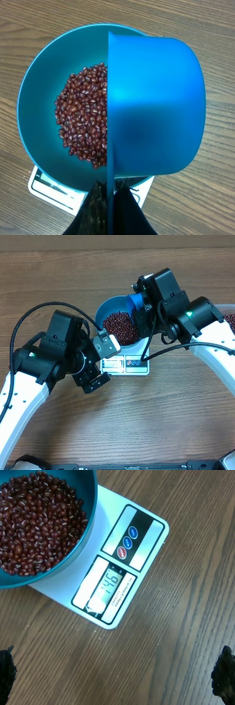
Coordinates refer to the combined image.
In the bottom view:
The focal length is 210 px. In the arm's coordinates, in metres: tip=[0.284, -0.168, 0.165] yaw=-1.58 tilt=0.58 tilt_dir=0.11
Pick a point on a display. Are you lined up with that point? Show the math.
Display: at (106, 583)
Spot straight below the gripper: (128, 631)
Gap right in the image ~ -0.027 m
Gap up in the image ~ 0.058 m
Image right, in the arm's axes = (cos(yaw), sin(yaw)) = (cos(-1.58), sin(-1.58)) = (-0.009, -1.000)
Image up, in the arm's axes = (-sin(yaw), cos(yaw)) = (1.000, -0.009)
Move = gap right * image right + gap up * image up = -0.027 * (-0.009, -1.000) + 0.058 * (1.000, -0.009) = (0.058, 0.026) m
New position = tip + move = (0.284, -0.168) + (0.058, 0.026) = (0.342, -0.142) m
Distance to move = sqrt(0.058**2 + 0.026**2) = 0.064 m
Lined up (within 0.02 m)? 0.064 >= 0.02, so no
